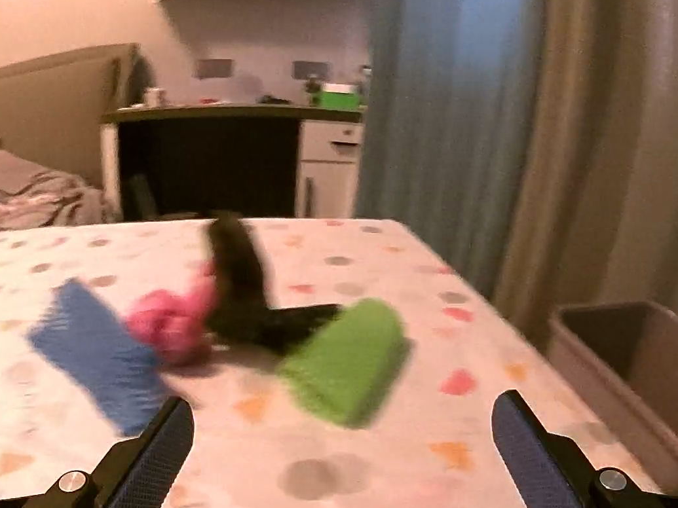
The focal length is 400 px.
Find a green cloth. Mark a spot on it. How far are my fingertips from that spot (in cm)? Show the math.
Where the fingertips would meet: at (342, 397), depth ≈ 13.1 cm
Green cloth: at (342, 374), depth ≈ 26.2 cm
Forward = object depth - fingertip depth = 26.2 - 13.1 = 13.1 cm
Right of the fingertips ≈ 0.0 cm
Down from the fingertips ≈ 1.9 cm
Total distance = sqrt(forward^2 + right^2 + down^2) = sqrt(13.1^2 + 0.0^2 + 1.9^2) = 13.2 cm
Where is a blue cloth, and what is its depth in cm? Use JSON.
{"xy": [80, 335], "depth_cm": 26.6}
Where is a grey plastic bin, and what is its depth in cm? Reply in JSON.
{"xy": [633, 365], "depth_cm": 41.3}
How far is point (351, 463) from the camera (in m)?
0.226
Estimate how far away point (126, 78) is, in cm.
130.8
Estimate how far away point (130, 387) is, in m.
0.241
